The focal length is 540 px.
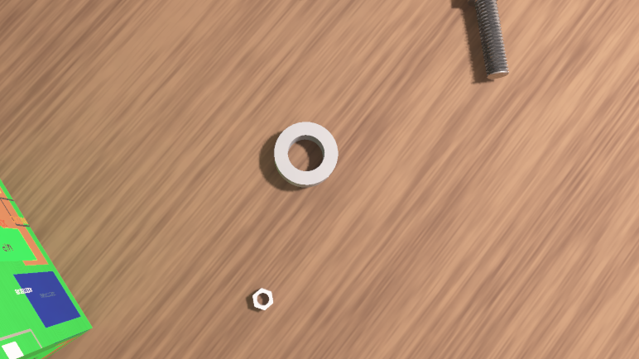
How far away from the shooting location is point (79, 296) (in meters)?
0.454

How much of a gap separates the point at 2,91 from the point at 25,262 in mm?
165

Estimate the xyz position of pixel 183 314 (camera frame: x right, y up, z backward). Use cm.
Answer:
(-11.6, -11.5, -45.9)

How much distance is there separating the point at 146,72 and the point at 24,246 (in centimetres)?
17.9

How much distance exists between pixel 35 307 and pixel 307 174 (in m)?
0.229

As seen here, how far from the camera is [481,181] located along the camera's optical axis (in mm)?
494

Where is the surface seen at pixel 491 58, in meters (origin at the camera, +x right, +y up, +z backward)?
(0.155, 0.109, -0.489)

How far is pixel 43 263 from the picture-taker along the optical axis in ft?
1.437

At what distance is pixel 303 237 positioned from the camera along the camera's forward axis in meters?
0.475

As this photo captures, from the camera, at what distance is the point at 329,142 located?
18.46 inches

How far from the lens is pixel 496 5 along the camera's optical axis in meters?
0.497

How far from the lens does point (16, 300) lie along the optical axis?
361 millimetres

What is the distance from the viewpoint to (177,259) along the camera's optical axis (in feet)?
1.524

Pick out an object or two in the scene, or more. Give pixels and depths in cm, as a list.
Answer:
- nut [257,303]: 45.6 cm
- bolt [489,23]: 49.1 cm
